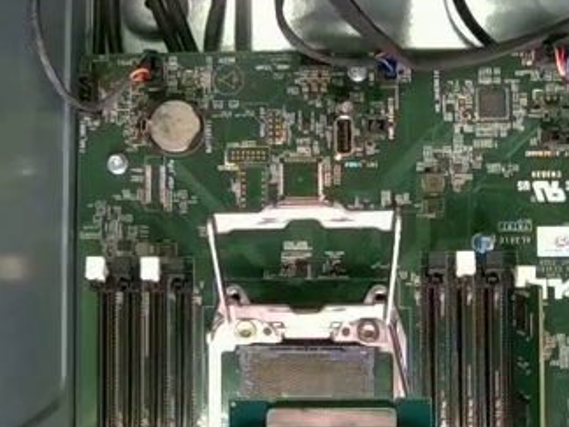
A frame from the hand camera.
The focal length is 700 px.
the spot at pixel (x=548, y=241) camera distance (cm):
26.6
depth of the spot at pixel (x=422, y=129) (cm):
26.9
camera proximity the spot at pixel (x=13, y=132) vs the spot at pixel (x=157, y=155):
spot at pixel (x=13, y=132)
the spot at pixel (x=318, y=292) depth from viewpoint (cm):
27.0
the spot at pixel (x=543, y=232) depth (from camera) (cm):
26.6
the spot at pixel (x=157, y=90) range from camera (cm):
27.3
